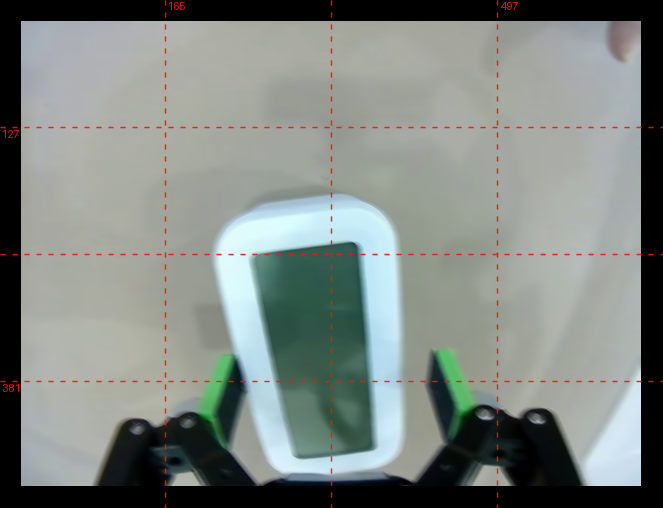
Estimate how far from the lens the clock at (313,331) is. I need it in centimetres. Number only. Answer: 13.8
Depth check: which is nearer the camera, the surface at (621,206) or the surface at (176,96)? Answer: surface at (176,96)
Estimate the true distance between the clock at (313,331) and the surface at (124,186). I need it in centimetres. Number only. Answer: 12.3
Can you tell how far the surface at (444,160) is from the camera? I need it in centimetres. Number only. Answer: 16.8
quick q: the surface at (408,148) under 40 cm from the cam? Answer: Yes.
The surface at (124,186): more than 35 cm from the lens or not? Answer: No.
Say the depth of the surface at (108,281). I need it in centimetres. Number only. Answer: 17.2
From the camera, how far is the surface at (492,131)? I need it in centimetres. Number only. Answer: 16.5
